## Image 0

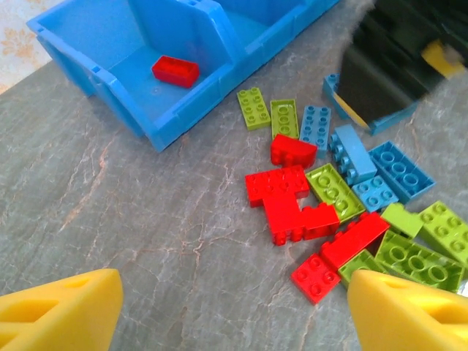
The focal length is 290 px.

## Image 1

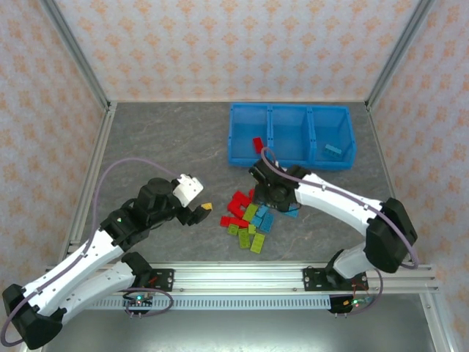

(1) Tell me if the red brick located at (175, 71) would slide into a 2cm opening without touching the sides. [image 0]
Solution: no
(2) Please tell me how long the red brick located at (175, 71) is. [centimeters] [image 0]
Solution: 7cm
